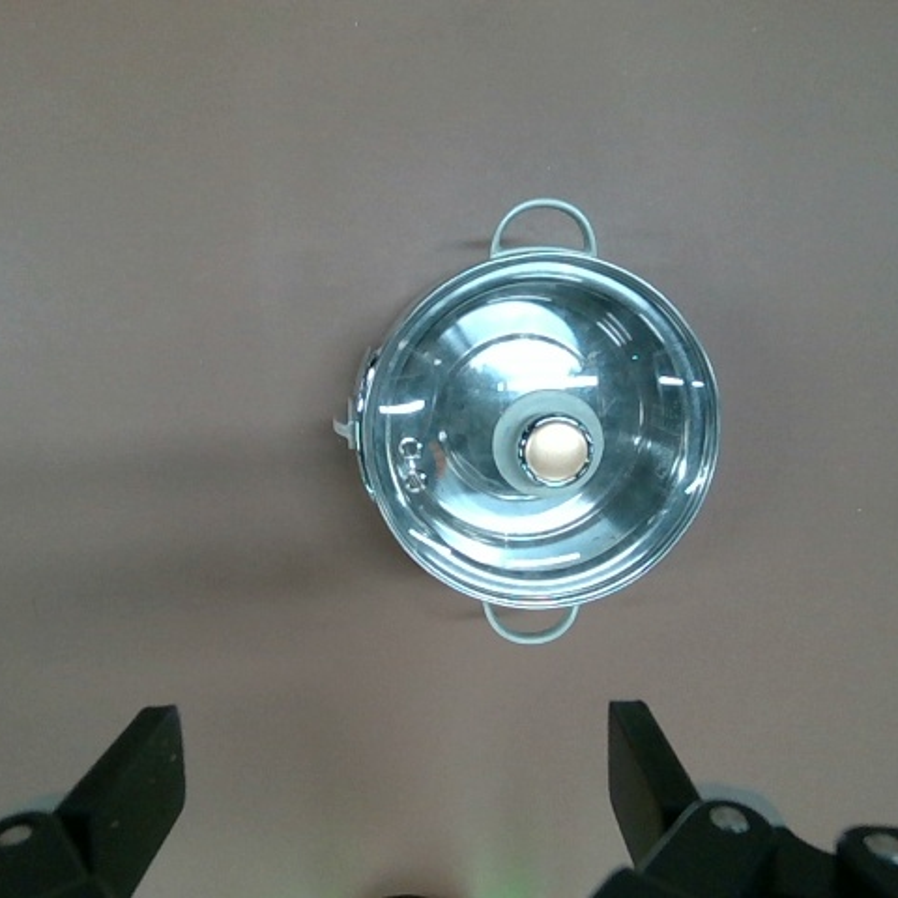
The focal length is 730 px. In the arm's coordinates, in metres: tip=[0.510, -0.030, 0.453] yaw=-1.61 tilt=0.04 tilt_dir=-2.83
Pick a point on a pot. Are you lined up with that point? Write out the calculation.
Pot: pixel (528, 425)
Where the gripper would land: (416, 468)
Error right in the picture: about 0.068 m
Error up in the picture: about 0.033 m
Picture right, in the arm's axes = (cos(yaw), sin(yaw)) = (cos(-1.61), sin(-1.61)) = (-0.039, -0.999)
Picture up, in the arm's axes = (-sin(yaw), cos(yaw)) = (0.999, -0.039)
Move = error right * picture right + error up * picture up = 0.068 * (-0.039, -0.999) + 0.033 * (0.999, -0.039) = (0.030, -0.069) m
Target = tip + move = (0.510, -0.030) + (0.030, -0.069) = (0.540, -0.099) m
Distance to move = sqrt(0.030^2 + (-0.069)^2) = 0.075 m
Lined up (within 0.02 m)? 0.075 >= 0.02, so no
